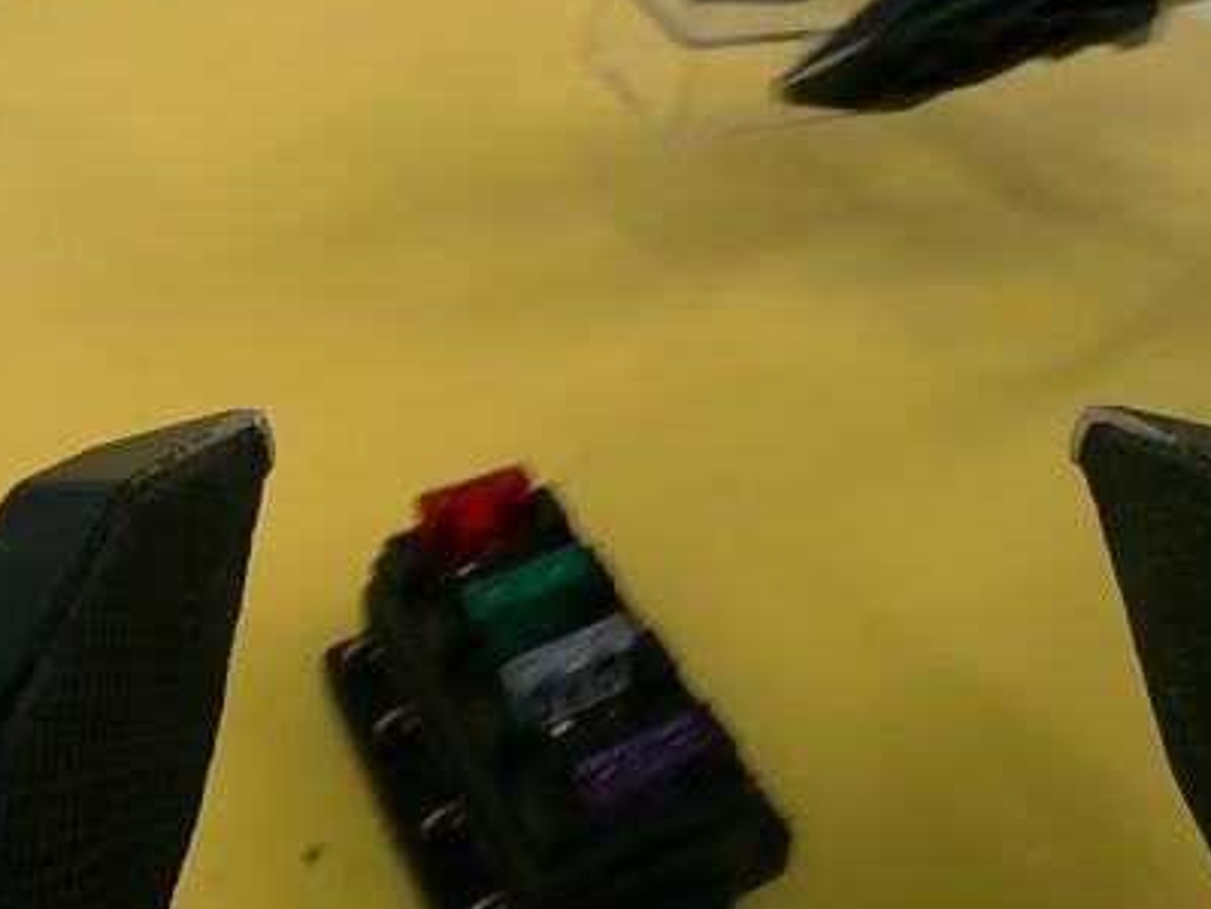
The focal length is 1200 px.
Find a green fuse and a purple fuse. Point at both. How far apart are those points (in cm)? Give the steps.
Green fuse: at (522, 607), depth ~ 17.2 cm
Purple fuse: at (637, 774), depth ~ 15.5 cm
Gap in the image plane ~ 2.4 cm
Depth gap = 17.2 - 15.5 = 1.7 cm
Straight-line distance = sqrt(gap in the image plane**2 + depth gap**2) = sqrt(2.4**2 + 1.7**2) = 2.9 cm
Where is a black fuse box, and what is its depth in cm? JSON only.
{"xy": [582, 825], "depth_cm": 15.2}
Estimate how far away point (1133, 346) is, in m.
0.29
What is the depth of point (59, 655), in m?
0.06
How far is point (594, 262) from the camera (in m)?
0.30
